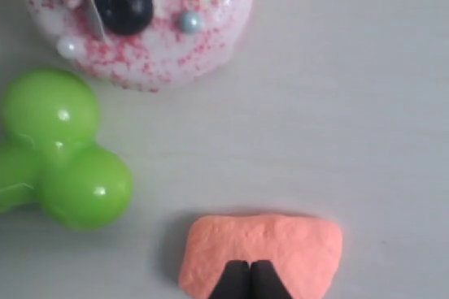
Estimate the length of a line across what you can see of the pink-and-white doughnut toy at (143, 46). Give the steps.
Real size ~ 5.2 cm
Endpoints: (54, 46), (237, 46)
Size in pixels = 237 - 54 = 183 px
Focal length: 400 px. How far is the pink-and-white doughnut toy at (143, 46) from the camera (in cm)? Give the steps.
Depth = focal length * real size / size in pixels = 400 * 5.2 / 183 = 11.4 cm
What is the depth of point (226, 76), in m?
0.148
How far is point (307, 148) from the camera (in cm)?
15.1
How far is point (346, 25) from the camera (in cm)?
14.1
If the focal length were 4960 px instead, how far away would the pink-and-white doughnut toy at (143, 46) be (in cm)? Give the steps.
Depth = focal length * real size / size in pixels = 4960 * 5.2 / 183 = 140.9 cm
